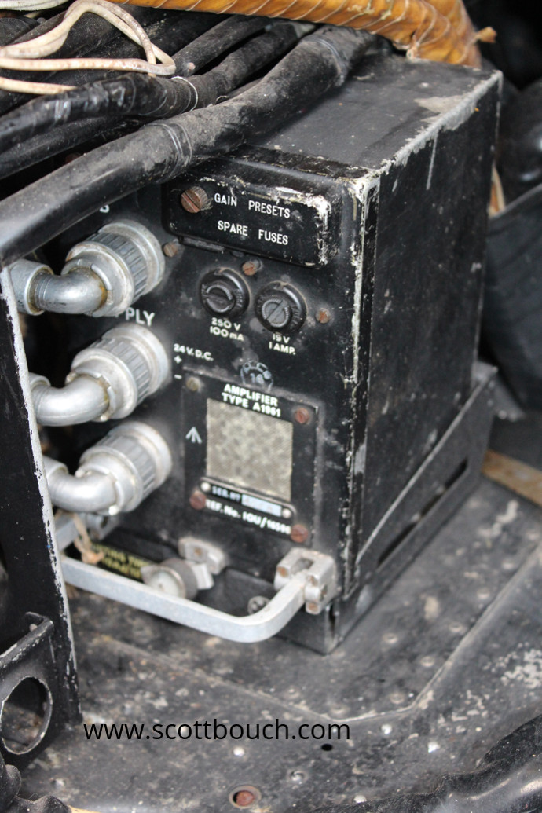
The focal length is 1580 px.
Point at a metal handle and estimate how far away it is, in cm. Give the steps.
Position in the image: (191, 608)
Opposite edges: (67, 581), (288, 620)
Span in the image = √((288 - 67)² + (620 - 581)²) = 224 px
Physical span ≈ 13.0 cm
Distance from the camera = focal length × physical span / span in the image = 1580 × 13.0 / 224 = 91.7 cm
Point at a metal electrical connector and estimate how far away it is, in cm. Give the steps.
Position in the image: (93, 274)
Opposite edges: (17, 298), (162, 253)
Span in the image = √((162 - 17)² + (298 - 253)²) = 152 px
Physical span ≈ 8.4 cm
Distance from the camera = focal length × physical span / span in the image = 1580 × 8.4 / 152 = 87.3 cm
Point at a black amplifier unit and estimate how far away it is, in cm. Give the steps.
Position in the image: (313, 347)
Opposite edges: (219, 631), (402, 59)
Span in the image = √((402 - 219)² + (631 - 59)²) = 601 px
Physical span ≈ 35.0 cm
Distance from the camera = focal length × physical span / span in the image = 1580 × 35.0 / 601 = 92.0 cm
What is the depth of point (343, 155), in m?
0.862
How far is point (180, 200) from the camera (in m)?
0.865
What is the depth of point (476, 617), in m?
1.016
